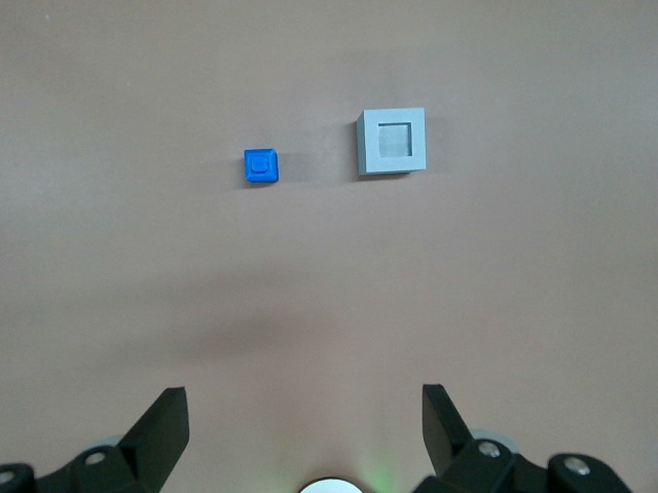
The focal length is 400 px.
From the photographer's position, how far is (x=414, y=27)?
0.646 meters

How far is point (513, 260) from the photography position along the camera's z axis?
2.307 ft

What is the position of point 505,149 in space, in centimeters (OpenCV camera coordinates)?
(29.6, -16.9, 68.1)

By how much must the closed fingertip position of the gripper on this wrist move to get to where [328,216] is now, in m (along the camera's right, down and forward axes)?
(0.001, -0.106, 0.515)

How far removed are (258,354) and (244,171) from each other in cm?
31.4

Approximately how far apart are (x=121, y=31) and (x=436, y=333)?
716 mm

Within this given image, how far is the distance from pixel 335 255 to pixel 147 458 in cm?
57.0

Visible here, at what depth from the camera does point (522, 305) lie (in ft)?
2.339

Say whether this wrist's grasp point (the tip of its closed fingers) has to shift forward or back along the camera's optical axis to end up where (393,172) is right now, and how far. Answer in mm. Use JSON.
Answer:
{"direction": "forward", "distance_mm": 460}

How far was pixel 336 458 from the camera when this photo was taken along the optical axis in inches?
28.21

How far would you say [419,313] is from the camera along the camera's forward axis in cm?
70.0

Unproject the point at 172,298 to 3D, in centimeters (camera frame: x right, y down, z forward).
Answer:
(-27.1, 8.6, 66.2)

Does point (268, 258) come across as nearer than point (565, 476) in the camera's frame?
No

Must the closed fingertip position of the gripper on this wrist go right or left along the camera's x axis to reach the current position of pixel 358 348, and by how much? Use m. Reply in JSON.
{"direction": "right", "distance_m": 0.053}

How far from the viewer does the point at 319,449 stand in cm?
71.2

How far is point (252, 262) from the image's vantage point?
2.189 ft

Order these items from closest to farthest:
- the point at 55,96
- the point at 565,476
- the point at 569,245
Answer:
1. the point at 565,476
2. the point at 55,96
3. the point at 569,245

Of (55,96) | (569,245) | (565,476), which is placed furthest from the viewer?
(569,245)

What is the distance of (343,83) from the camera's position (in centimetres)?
64.8

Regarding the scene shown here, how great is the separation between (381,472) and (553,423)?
0.338m

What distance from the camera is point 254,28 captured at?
24.64 inches

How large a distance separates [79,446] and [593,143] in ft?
3.408

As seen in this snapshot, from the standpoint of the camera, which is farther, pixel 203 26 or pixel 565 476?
pixel 203 26

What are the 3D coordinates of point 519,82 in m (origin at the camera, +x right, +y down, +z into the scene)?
(0.317, -0.281, 0.670)

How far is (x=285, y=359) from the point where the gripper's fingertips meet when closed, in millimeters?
558

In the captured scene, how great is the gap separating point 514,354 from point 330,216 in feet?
1.387

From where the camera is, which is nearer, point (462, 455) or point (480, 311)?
point (462, 455)
